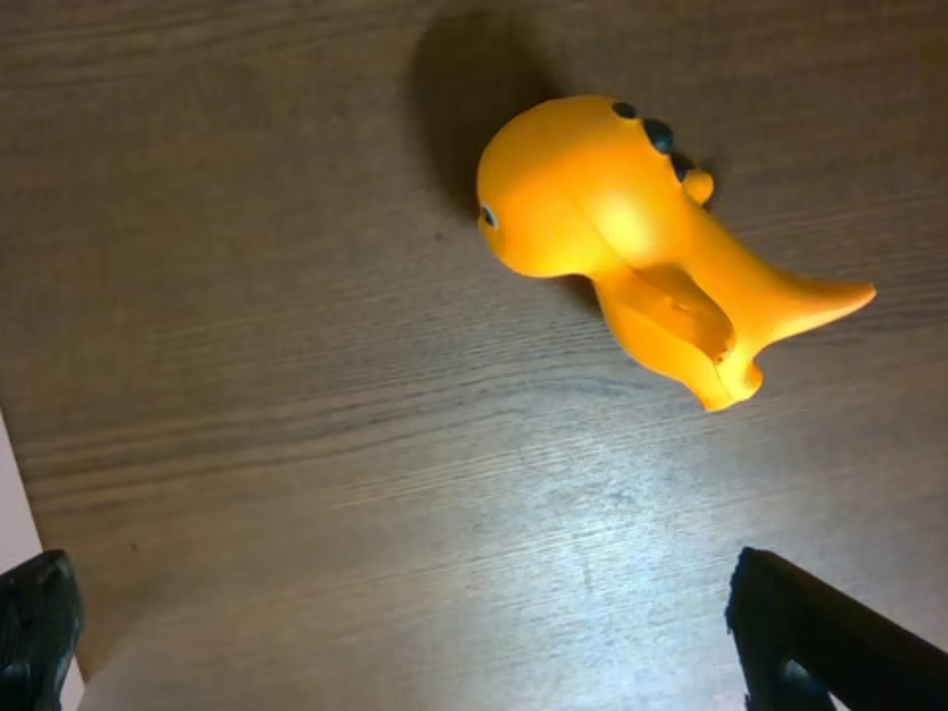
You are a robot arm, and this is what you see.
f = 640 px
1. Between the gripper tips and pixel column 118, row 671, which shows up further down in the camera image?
pixel column 118, row 671
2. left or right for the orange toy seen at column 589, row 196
right
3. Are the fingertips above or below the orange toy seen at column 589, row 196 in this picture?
below
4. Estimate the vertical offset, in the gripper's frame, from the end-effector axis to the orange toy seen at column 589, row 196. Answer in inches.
up by 1.2 in
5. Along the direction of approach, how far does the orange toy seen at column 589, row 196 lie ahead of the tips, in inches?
5.5 in
